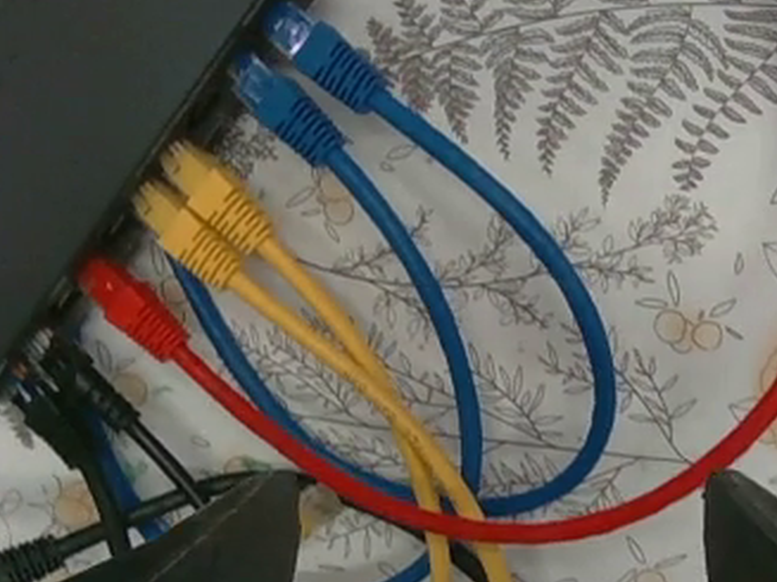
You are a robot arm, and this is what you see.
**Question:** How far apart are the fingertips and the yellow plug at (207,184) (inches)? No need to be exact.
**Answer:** My estimate: 6 in.

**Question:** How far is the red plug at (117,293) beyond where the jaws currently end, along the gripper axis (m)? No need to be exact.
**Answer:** 0.10 m or so.

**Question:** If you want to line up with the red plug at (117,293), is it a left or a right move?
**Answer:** I'm going with left.

